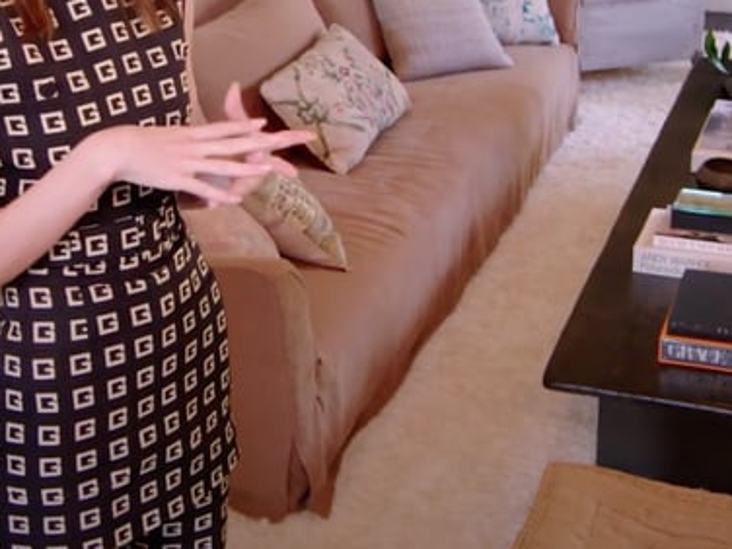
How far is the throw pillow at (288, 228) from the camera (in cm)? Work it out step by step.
Edge pixels: (267, 177), (342, 271)
True size ≈ 24.7 cm
Size in pixels = √((342 - 267)² + (271 - 177)²) = 120 px
Focal length ≈ 1470 px
Distance = focal length · true size / size in pixels = 1470 · 24.7 / 120 = 302.6 cm
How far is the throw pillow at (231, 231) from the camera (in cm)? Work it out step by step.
Edge pixels: (183, 210), (280, 259)
True size ≈ 20.7 cm
Size in pixels = √((280 - 183)² + (259 - 210)²) = 109 px
Distance = focal length · true size / size in pixels = 1470 · 20.7 / 109 = 279.2 cm
